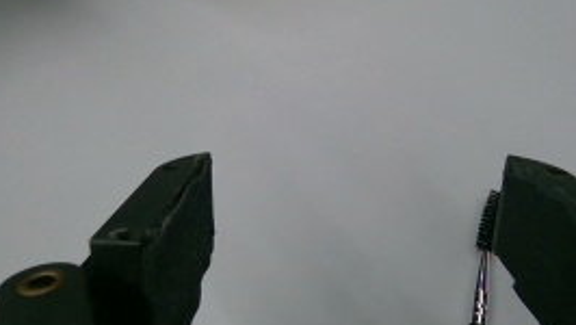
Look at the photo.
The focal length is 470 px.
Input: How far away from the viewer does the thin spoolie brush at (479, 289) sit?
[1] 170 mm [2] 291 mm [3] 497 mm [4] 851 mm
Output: [1]
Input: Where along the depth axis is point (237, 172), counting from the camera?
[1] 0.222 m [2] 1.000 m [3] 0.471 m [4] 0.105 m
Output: [1]
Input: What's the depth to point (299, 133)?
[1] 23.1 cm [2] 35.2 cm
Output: [1]
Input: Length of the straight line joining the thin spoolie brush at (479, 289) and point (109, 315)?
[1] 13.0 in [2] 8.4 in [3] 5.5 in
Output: [3]
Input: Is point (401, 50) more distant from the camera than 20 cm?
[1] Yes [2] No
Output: [1]
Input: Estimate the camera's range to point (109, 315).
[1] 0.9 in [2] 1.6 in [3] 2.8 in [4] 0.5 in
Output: [3]
